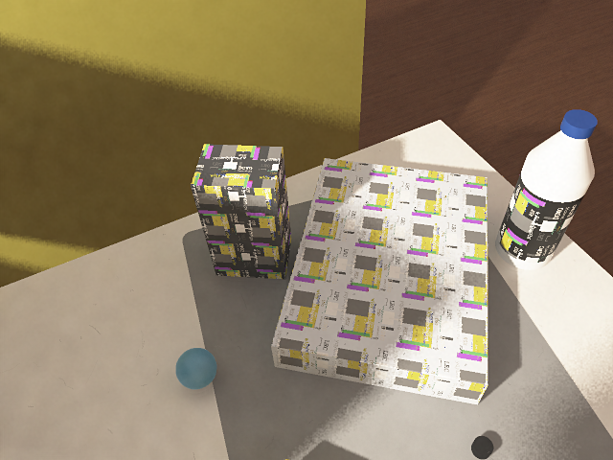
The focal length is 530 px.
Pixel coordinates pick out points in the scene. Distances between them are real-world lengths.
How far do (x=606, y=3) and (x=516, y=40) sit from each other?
53.1cm

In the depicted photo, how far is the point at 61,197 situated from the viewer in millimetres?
921

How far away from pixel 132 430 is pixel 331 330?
22.8cm

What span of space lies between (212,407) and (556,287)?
0.422 metres

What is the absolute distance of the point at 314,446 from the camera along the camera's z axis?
52.7 centimetres

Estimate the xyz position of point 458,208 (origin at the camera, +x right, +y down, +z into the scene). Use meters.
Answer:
(0.187, -0.027, 0.656)

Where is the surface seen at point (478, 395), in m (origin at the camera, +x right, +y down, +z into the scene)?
(0.171, 0.165, 0.530)

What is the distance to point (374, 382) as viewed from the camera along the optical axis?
55.9 centimetres

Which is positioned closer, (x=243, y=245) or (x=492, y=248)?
(x=243, y=245)

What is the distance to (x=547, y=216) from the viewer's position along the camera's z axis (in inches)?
22.79

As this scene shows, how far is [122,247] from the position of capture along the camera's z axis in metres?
0.700

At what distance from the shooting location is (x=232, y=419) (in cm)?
54.7

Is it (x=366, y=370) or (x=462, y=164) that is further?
(x=462, y=164)

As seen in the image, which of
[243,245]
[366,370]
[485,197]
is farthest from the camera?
[485,197]

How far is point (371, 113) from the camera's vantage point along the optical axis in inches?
74.02

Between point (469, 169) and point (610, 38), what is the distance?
5.932 ft

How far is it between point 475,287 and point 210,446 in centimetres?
32.4

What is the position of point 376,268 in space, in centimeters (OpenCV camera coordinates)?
(8.0, 4.4, 60.2)

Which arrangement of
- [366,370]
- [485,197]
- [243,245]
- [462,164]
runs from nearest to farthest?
[366,370] → [243,245] → [485,197] → [462,164]

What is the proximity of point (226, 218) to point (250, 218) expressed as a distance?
2.6 cm

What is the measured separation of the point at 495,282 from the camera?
643 millimetres

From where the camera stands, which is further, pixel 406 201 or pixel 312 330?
pixel 406 201

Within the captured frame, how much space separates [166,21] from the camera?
79.4cm
